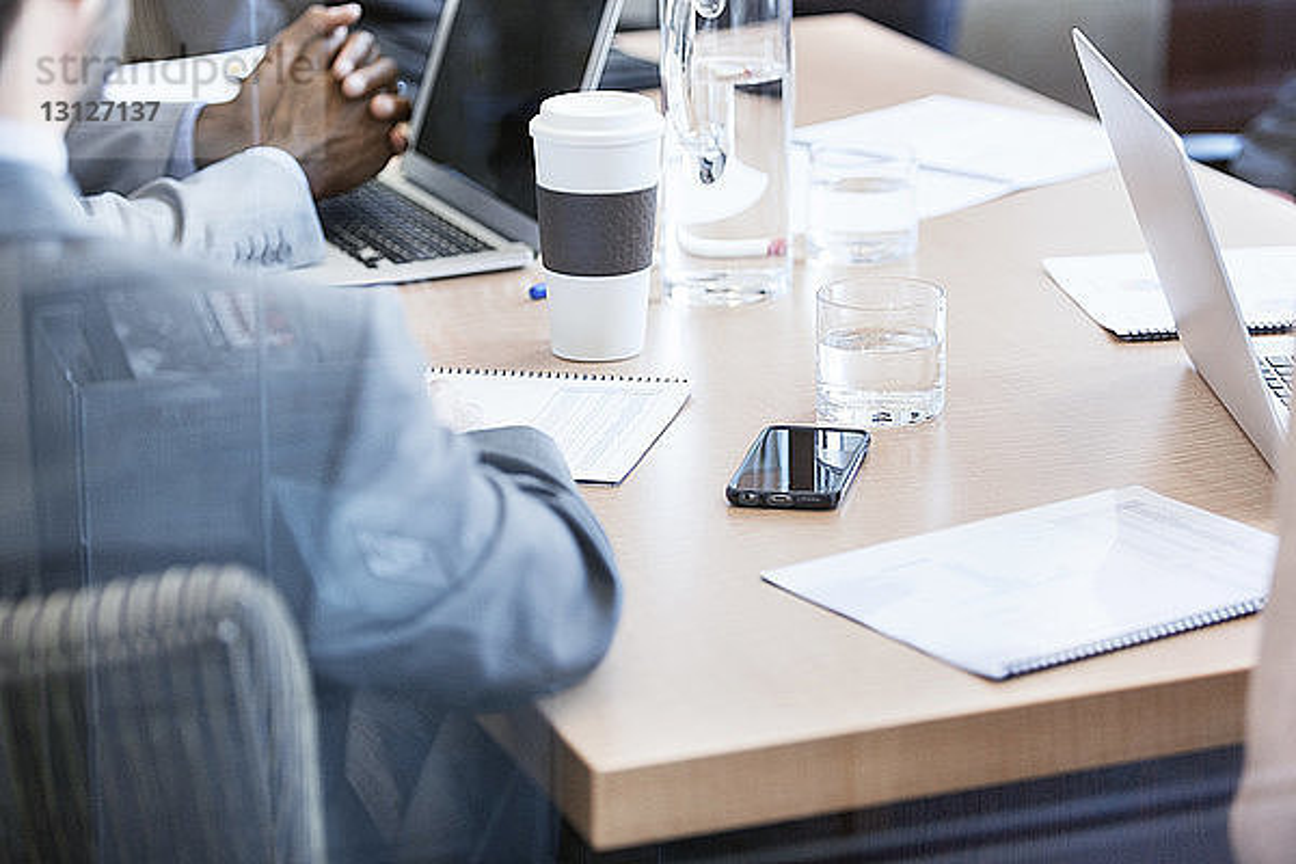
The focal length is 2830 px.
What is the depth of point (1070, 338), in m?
1.888
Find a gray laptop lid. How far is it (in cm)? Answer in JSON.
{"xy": [1184, 251], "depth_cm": 172.8}
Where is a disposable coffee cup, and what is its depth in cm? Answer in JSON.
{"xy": [597, 219], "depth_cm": 183.5}
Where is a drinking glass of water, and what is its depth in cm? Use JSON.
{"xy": [880, 351], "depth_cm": 174.1}
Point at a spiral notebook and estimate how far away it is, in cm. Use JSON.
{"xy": [1048, 582], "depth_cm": 151.5}
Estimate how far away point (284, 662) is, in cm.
132.1
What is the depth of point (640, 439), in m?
1.715
